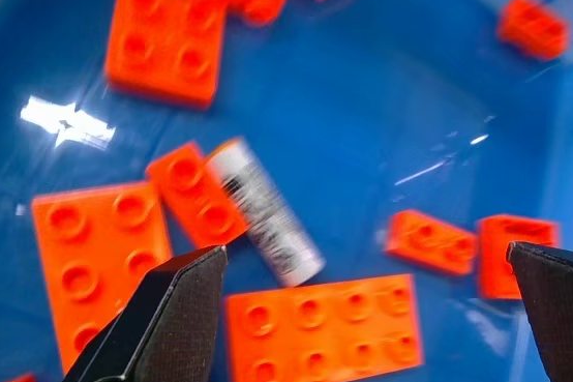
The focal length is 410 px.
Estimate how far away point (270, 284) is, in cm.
13.9
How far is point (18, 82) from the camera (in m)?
0.120
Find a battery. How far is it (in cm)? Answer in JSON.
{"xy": [266, 212], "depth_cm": 13.6}
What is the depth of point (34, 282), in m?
0.112
